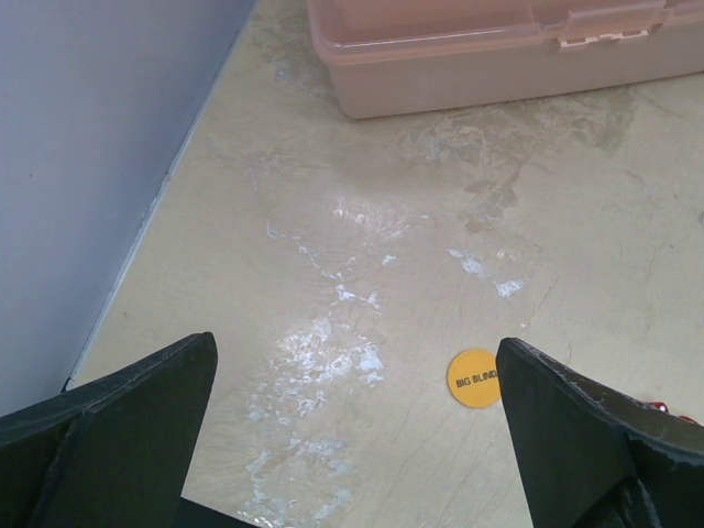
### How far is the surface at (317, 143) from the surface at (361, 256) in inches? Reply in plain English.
~4.7 inches

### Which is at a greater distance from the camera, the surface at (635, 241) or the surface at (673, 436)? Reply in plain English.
The farther one is the surface at (635, 241).

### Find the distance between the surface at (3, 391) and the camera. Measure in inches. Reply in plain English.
Somewhere near 15.1 inches.

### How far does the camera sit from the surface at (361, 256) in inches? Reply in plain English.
Around 16.7 inches.

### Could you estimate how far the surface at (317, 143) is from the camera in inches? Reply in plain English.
17.9 inches, roughly.

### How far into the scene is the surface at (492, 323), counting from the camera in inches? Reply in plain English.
Close to 15.8 inches.

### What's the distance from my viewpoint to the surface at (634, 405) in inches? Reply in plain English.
It's 3.5 inches away.

